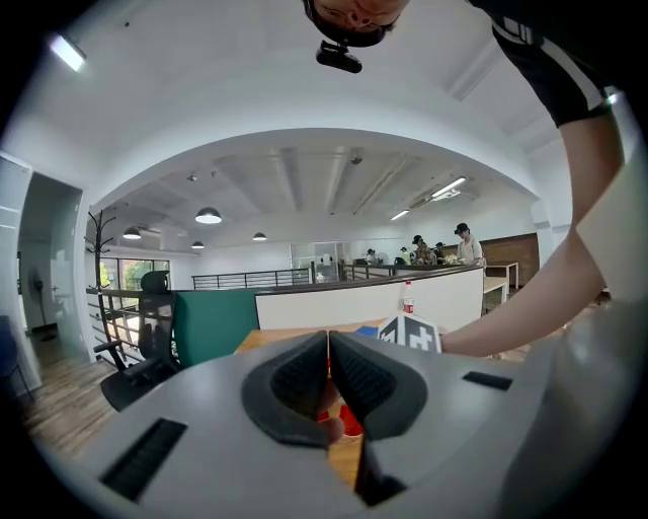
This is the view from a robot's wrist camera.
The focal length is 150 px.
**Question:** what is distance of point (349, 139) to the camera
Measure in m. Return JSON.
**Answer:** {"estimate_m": 1.05}

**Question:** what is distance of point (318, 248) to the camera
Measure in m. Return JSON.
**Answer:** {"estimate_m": 5.72}

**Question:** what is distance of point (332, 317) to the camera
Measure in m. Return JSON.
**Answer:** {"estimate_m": 0.85}

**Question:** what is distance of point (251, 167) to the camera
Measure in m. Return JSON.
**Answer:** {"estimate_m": 2.94}

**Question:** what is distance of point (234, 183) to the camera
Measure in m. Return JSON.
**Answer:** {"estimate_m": 3.37}

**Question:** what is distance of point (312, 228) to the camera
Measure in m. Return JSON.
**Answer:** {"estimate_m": 5.60}

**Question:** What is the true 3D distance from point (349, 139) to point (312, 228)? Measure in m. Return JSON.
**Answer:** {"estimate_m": 4.59}

